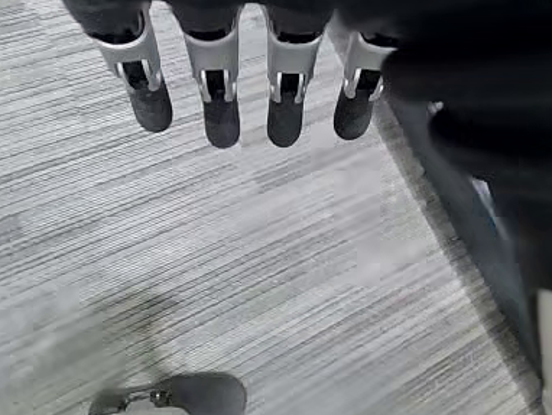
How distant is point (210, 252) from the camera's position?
1.848 feet

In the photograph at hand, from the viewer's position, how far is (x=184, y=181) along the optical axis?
57.0cm

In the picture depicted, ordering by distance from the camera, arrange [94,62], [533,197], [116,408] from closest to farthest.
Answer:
1. [533,197]
2. [116,408]
3. [94,62]

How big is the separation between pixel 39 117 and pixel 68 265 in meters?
0.183

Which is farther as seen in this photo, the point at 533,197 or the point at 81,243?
the point at 81,243

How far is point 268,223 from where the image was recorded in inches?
23.31

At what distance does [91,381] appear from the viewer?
0.499 meters

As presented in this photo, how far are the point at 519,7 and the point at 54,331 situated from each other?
0.545 metres

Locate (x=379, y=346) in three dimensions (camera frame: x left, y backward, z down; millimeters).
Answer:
(-132, -597, 179)

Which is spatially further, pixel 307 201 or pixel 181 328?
pixel 307 201

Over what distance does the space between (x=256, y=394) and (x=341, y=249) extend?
0.211 metres

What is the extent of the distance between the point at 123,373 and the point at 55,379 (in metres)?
0.071

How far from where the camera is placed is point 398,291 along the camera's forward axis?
62.2 centimetres

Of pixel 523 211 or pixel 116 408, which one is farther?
pixel 116 408

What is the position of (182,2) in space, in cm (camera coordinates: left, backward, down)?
(1.8, -8.5, -4.0)

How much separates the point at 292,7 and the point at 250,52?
57.3cm

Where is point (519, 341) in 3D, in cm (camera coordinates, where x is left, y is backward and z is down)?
(-33.5, -65.1, 18.5)

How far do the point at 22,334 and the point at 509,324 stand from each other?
24.54 inches

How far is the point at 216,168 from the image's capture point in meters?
0.586

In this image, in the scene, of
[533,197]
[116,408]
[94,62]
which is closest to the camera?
[533,197]

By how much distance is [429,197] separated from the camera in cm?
67.0

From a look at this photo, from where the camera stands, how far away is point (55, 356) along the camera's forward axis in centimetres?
49.2

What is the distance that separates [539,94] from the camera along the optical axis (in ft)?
0.192
